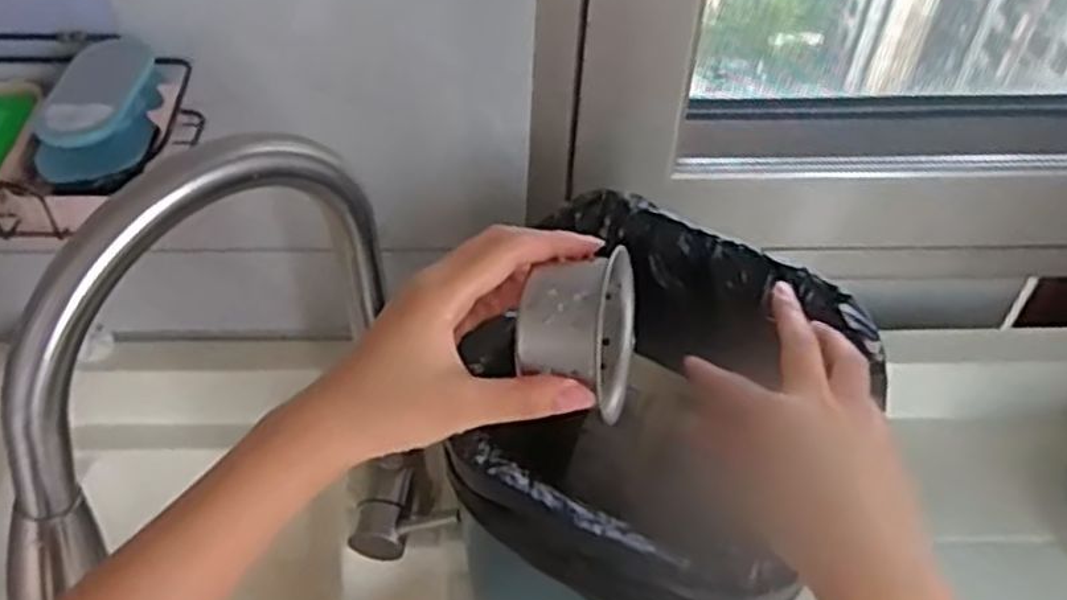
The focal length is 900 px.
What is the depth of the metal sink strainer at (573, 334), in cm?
39.5
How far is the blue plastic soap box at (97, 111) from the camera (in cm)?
55.2
